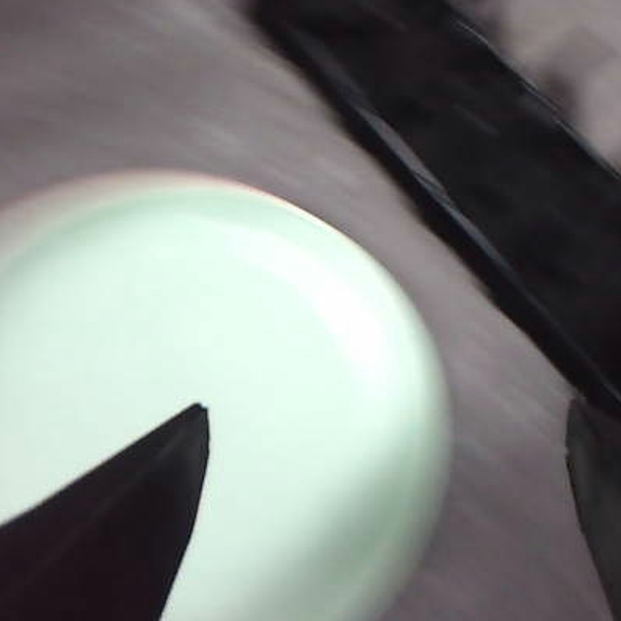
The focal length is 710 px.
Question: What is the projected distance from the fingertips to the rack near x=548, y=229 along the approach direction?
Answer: Along the gripper's pointing direction, the rack near x=548, y=229 lies ahead of the fingertips by 25.1 cm.

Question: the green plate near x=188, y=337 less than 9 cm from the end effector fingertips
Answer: no

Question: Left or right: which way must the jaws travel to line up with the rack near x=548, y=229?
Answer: To line up with the rack near x=548, y=229, the gripper must shift right.

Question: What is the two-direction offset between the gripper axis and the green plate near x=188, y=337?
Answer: The in-plane displacement from the gripper axis to the green plate near x=188, y=337 amounts to 8.8 cm left and 7.5 cm down.

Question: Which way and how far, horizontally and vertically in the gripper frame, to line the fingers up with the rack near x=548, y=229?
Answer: The in-plane displacement from the gripper axis to the rack near x=548, y=229 amounts to 8.5 cm right and 5.0 cm down.

